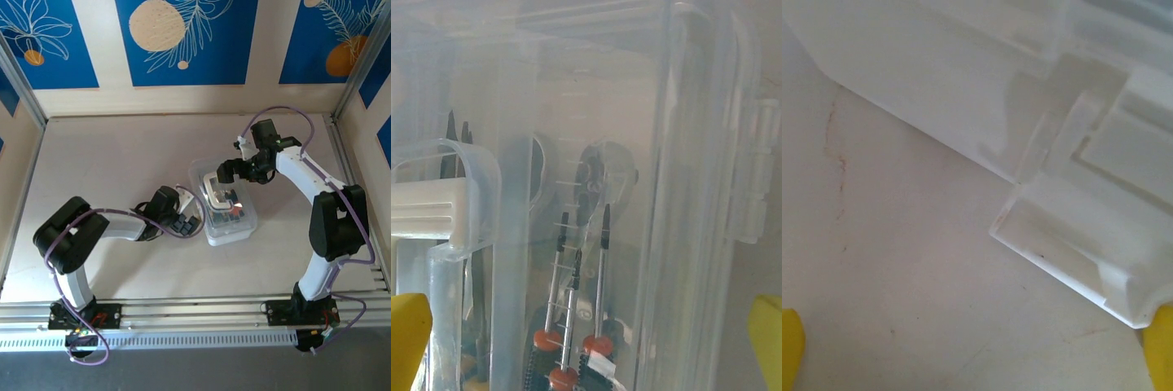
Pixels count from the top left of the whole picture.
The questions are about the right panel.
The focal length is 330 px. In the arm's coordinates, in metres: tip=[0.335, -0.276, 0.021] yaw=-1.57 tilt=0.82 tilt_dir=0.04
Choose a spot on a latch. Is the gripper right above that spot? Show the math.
Latch: at (1064, 246)
Spot straight below the gripper: (969, 326)
Offset right in the picture ≈ 0.029 m
Offset up in the picture ≈ 0.022 m
Picture right, in the arm's axes = (cos(yaw), sin(yaw)) = (cos(-1.57), sin(-1.57)) = (0.001, -1.000)
Picture up, in the arm's axes = (-sin(yaw), cos(yaw)) = (1.000, 0.001)
Move = offset right × picture right + offset up × picture up = 0.029 × (0.001, -1.000) + 0.022 × (1.000, 0.001) = (0.022, -0.029) m
Target = tip + move = (0.335, -0.276) + (0.022, -0.029) = (0.357, -0.305) m
Distance to move = √(0.022² + (-0.029)²) = 0.036 m
Lined up (within 0.02 m)? 0.036 ≥ 0.02, so no
